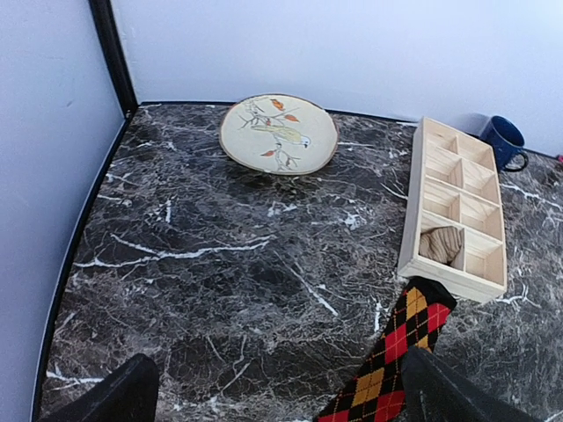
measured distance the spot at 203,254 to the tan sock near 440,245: 32.3 cm
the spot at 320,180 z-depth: 46.7 cm
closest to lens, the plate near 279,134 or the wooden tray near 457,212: the wooden tray
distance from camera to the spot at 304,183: 46.2 cm
